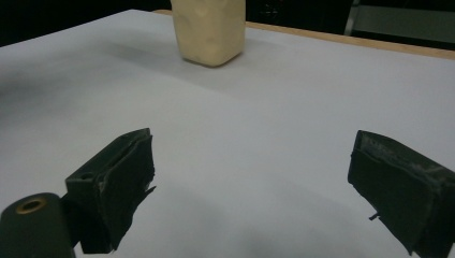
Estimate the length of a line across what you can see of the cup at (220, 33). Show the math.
Real size ≈ 10.0 cm
Opposite edges: (175, 33), (245, 33)
Size in the image = 245 - 175 = 70 px
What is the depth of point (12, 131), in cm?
24.7
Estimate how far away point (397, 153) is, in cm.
7.1
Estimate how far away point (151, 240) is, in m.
0.151
